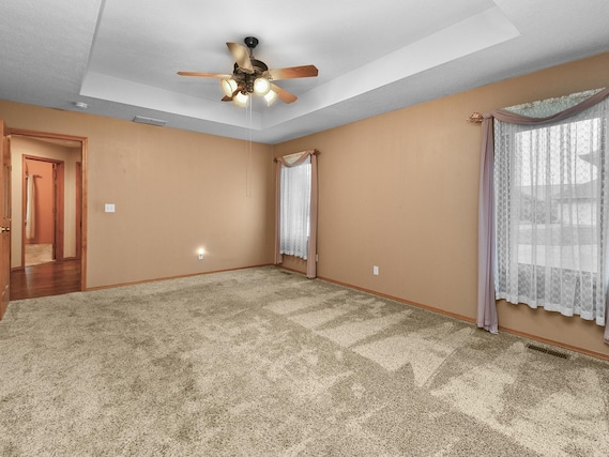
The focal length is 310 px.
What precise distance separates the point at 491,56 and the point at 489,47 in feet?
0.57

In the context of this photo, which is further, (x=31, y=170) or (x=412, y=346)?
(x=31, y=170)

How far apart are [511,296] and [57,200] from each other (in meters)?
7.98

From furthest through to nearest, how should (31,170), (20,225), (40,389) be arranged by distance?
(31,170), (20,225), (40,389)

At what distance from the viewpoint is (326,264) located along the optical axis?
5.21 m

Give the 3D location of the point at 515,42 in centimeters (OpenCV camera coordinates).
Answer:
(162, -144, 251)

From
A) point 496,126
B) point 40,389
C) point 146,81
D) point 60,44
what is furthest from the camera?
point 146,81

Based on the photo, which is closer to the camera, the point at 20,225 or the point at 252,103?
the point at 252,103

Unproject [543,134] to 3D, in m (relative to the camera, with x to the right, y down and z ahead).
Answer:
(2.12, -0.84, 2.91)

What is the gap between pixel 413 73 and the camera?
306 centimetres

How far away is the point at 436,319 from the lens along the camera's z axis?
3.51m

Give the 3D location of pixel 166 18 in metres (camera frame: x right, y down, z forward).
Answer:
(-1.17, -1.77, 2.60)

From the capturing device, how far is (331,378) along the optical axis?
221cm

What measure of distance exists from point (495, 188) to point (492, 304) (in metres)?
1.14

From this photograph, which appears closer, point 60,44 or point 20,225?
point 60,44

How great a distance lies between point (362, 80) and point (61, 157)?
252 inches

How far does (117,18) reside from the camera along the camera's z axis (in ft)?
8.48

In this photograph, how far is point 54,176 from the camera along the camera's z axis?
21.5 ft

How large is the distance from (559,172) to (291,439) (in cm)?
300

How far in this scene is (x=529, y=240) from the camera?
9.89 ft

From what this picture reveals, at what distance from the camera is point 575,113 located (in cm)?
271

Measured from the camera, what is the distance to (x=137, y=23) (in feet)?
8.69

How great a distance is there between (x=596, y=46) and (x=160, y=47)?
3770 mm
